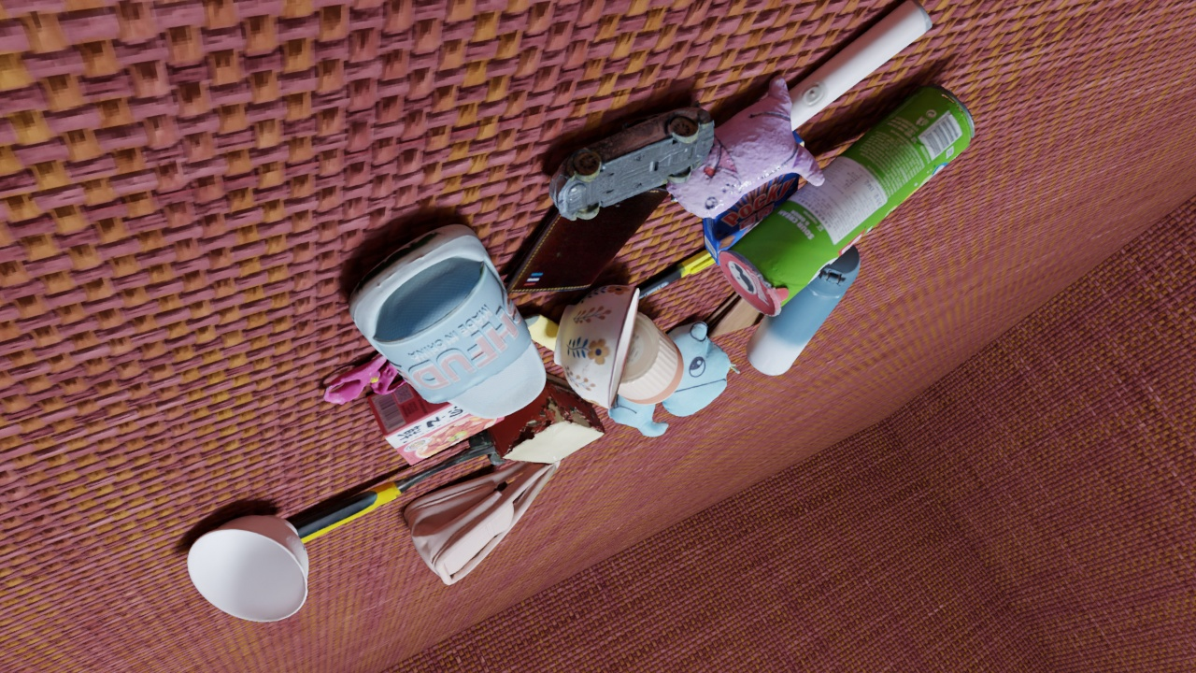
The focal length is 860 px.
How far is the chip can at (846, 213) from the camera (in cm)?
73.6
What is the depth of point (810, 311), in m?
0.995
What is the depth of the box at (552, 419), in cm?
96.2
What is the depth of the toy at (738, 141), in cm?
61.9
